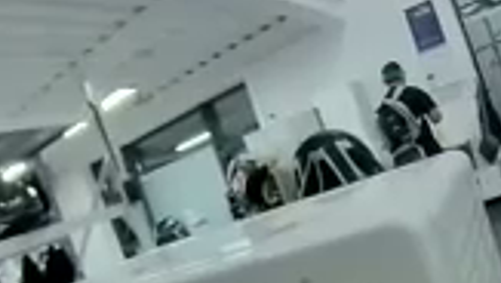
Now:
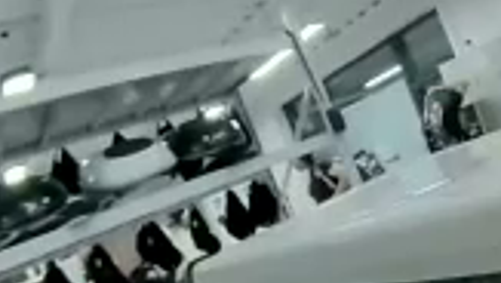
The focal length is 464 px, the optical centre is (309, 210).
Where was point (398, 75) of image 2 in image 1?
[207, 141]
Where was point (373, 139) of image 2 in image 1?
[179, 205]
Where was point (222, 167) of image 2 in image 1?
[18, 233]
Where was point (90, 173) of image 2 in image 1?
out of view
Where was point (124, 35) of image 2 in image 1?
out of view
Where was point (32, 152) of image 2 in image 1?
out of view
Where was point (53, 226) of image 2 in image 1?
out of view
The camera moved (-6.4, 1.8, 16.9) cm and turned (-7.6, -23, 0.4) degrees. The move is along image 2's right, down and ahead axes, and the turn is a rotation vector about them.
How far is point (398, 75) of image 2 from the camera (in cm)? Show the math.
Match in image 1: (207, 141)
Lens distortion: small
Without the rotation = (207, 141) rotated by (7.6, 23, -0.4) degrees = (395, 76)
Parallax in x = 395 − 398 = -3 px, too small to triangulate
Depth by eye ≈ 528.7 cm
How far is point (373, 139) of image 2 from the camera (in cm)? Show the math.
Match in image 1: (179, 205)
Lens distortion: small
Without the rotation = (179, 205) rotated by (7.6, 23, -0.4) degrees = (369, 143)
Parallax in x = 369 − 373 = -4 px, too small to triangulate
Depth by eye ≈ 582.6 cm
